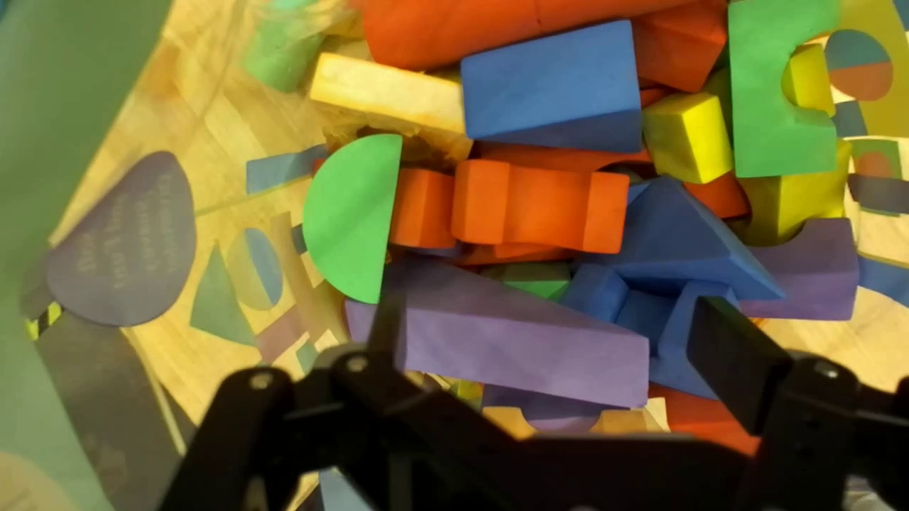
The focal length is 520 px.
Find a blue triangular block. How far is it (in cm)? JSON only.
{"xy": [682, 242], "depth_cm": 23.5}
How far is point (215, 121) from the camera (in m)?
0.382
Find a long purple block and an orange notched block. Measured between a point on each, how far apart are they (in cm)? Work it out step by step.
Long purple block: at (525, 348), depth ≈ 24.5 cm
Orange notched block: at (543, 206), depth ≈ 24.7 cm
Difference in the image plane ≈ 6.7 cm
Depth difference = 24.7 - 24.5 = 0.2 cm
Straight-line distance = √(difference in the image plane² + depth difference²) = √(6.7² + 0.2²) = 6.7 cm
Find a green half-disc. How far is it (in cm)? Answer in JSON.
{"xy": [351, 220], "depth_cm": 24.0}
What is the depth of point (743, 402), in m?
0.132
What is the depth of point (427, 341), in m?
0.265
